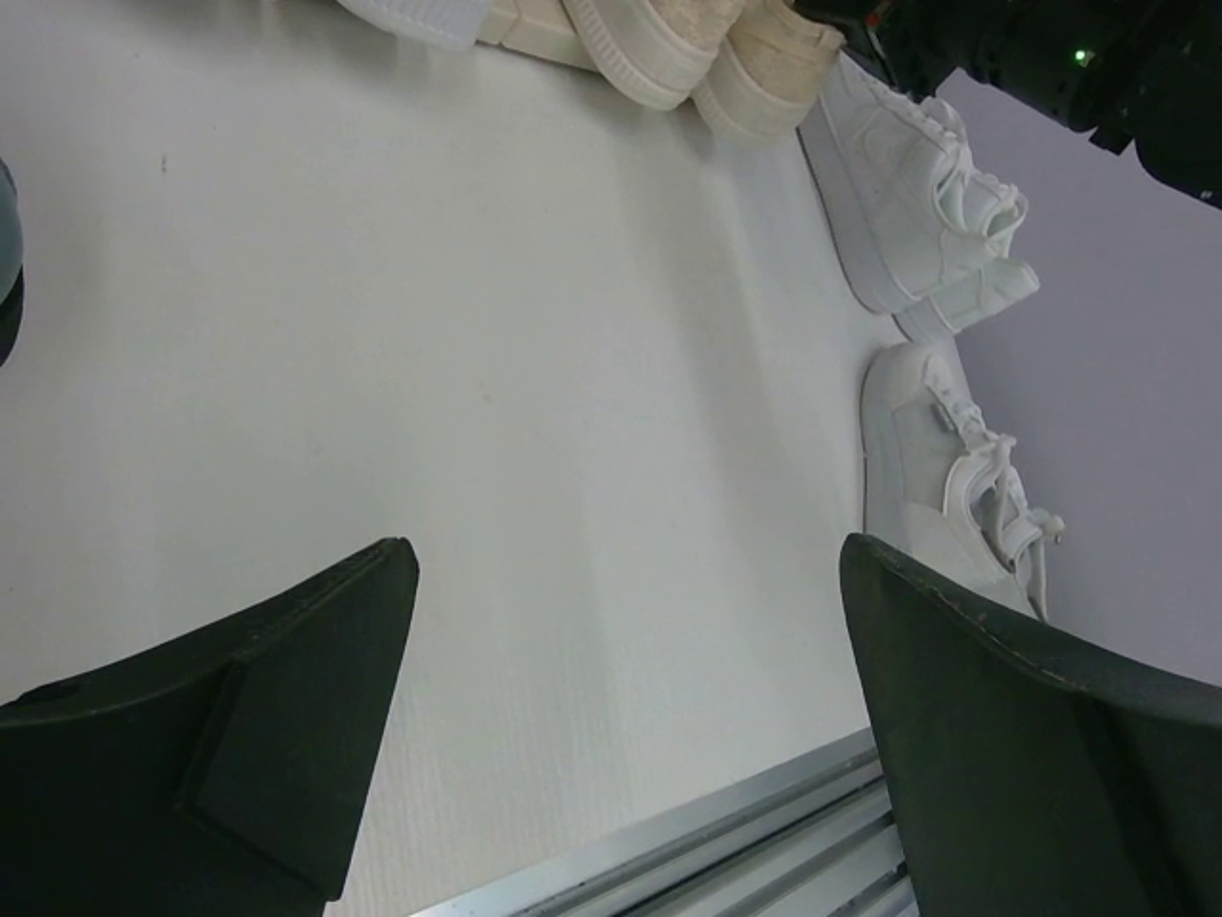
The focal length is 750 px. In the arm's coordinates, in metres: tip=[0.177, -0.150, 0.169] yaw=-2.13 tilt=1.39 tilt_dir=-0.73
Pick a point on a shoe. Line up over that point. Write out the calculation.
Shoe: at (948, 505)
Going straight down, the gripper lands at: (313, 662)
Error right in the image ≈ 0.385 m
Error up in the image ≈ 0.148 m
Image right, in the arm's axes = (cos(yaw), sin(yaw)) = (cos(-2.13), sin(-2.13)) = (-0.531, -0.848)
Image up, in the arm's axes = (-sin(yaw), cos(yaw)) = (0.848, -0.531)
Move = error right × image right + error up × image up = 0.385 × (-0.531, -0.848) + 0.148 × (0.848, -0.531) = (-0.079, -0.405) m
Target = tip + move = (0.177, -0.150) + (-0.079, -0.405) = (0.098, -0.555) m
Length of the move = √((-0.079)² + (-0.405)²) = 0.413 m
Lined up before the move (within 0.02 m)? 0.413 ≥ 0.02, so no
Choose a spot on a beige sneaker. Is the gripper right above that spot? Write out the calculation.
Beige sneaker: at (652, 46)
Going straight down, the gripper lands at: (313, 662)
Error right in the image ≈ 0.094 m
Error up in the image ≈ 0.335 m
Image right, in the arm's axes = (cos(yaw), sin(yaw)) = (cos(-2.13), sin(-2.13)) = (-0.531, -0.848)
Image up, in the arm's axes = (-sin(yaw), cos(yaw)) = (0.848, -0.531)
Move = error right × image right + error up × image up = 0.094 × (-0.531, -0.848) + 0.335 × (0.848, -0.531) = (0.234, -0.258) m
Target = tip + move = (0.177, -0.150) + (0.234, -0.258) = (0.411, -0.408) m
Length of the move = √(0.234² + (-0.258)²) = 0.348 m
Lined up (within 0.02 m)? 0.348 ≥ 0.02, so no
